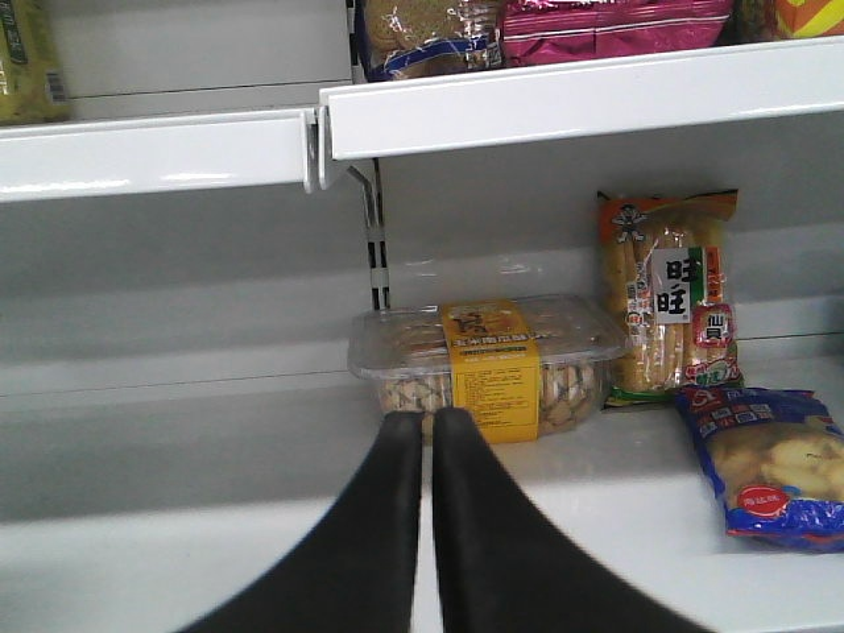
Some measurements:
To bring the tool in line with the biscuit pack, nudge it right.
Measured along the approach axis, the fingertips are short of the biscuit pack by 37.8 centimeters.
